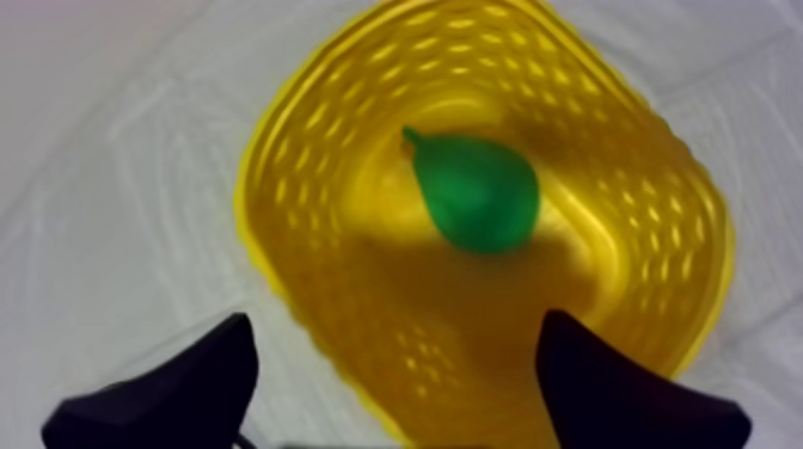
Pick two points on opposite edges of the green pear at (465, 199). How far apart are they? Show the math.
Real size ≈ 6.9 cm
Edges: (459, 247), (475, 137)
Size in the image = √((475 − 459)² + (247 − 137)²) = 111 px
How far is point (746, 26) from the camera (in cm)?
27.0
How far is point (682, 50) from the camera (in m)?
0.279
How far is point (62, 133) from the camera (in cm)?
37.2
